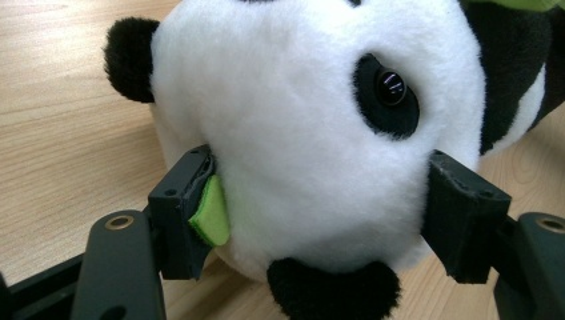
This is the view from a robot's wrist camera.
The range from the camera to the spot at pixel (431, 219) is 3.2 inches.
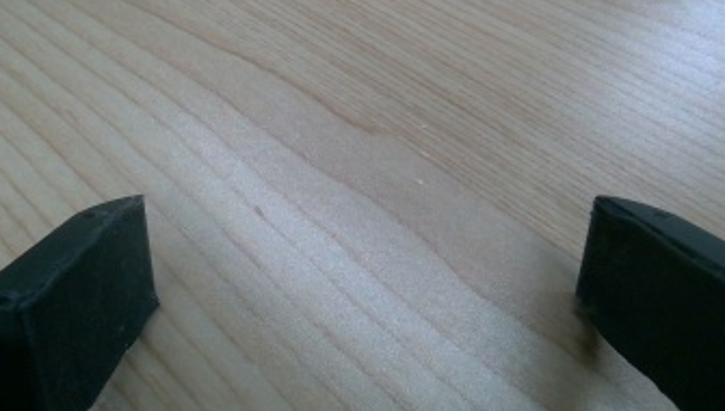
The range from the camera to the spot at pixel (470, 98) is 4.8 inches.
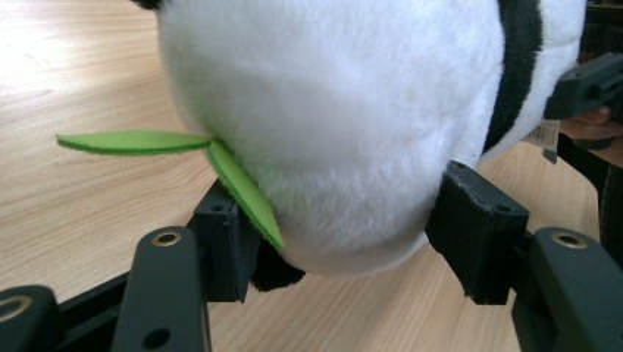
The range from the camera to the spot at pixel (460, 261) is 3.0 inches.
